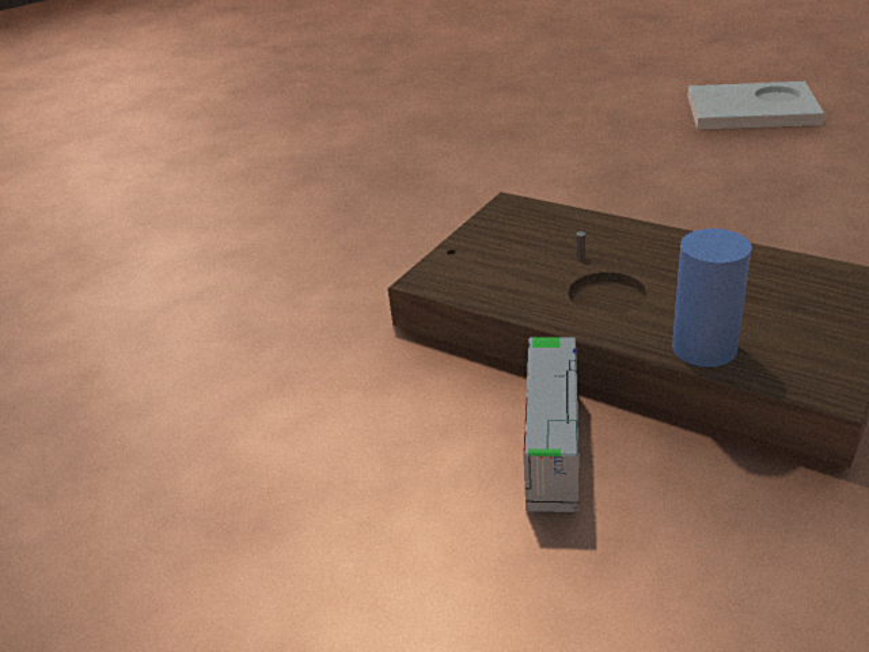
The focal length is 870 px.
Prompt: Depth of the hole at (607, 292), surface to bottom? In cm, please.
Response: 0.5cm

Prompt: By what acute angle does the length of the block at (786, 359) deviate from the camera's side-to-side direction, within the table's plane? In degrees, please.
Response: 33 degrees

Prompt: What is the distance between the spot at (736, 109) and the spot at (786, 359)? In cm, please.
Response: 30.2cm

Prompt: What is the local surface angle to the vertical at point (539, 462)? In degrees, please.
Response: 1 degree

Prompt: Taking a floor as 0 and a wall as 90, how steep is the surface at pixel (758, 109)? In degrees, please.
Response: 1 degree

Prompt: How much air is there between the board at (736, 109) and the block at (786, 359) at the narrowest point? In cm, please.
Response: 17.3cm

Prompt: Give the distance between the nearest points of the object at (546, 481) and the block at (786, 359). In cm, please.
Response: 0.6cm

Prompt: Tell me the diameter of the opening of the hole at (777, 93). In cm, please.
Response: 3.0cm

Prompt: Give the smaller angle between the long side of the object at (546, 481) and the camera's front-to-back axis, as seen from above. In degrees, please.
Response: 10 degrees

